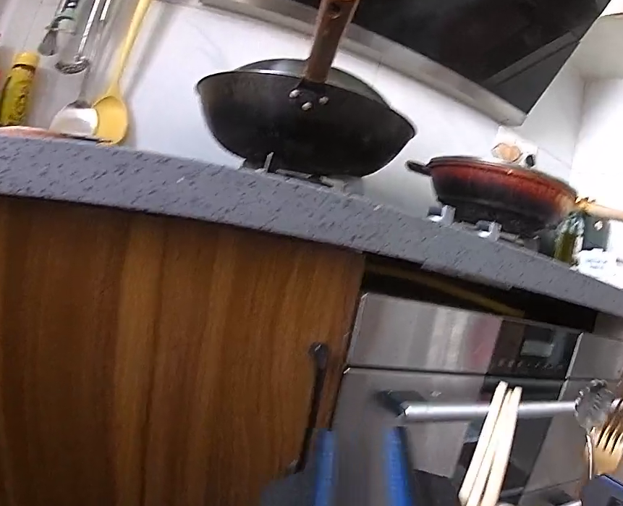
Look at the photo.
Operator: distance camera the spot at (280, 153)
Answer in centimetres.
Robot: 62.4cm
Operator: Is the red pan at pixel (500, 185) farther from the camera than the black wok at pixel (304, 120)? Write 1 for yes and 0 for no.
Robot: 1
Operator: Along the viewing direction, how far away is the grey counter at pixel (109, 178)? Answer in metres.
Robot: 0.299m
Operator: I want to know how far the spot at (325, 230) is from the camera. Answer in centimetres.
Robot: 36.7cm
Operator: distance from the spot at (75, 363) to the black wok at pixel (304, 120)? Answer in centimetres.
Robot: 40.3cm
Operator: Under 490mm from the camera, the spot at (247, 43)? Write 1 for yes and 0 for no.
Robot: 0
